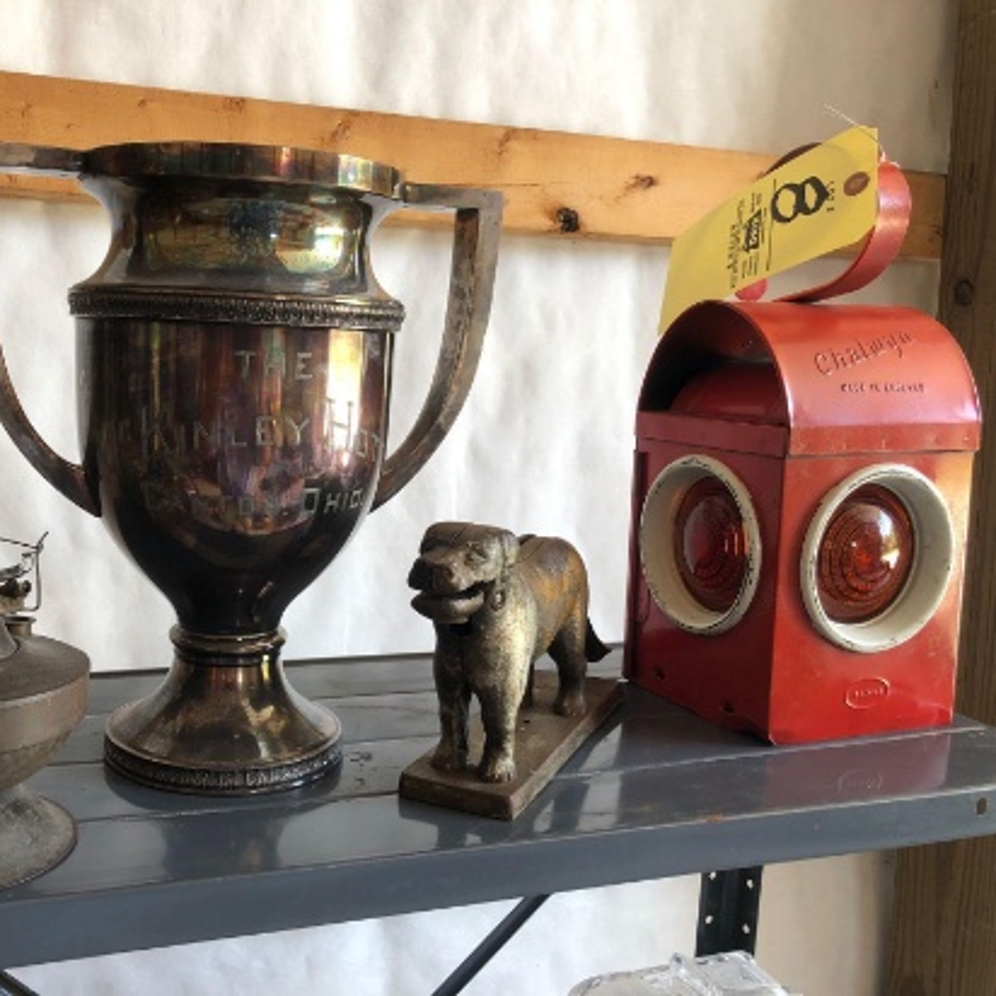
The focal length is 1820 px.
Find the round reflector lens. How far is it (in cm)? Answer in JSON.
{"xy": [878, 557], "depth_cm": 86.0}
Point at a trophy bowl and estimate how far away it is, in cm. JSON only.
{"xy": [233, 412], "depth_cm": 73.5}
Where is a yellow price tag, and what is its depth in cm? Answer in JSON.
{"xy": [777, 223], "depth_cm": 88.1}
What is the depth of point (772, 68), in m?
1.181
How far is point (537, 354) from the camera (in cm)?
115.9
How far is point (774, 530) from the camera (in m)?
0.830
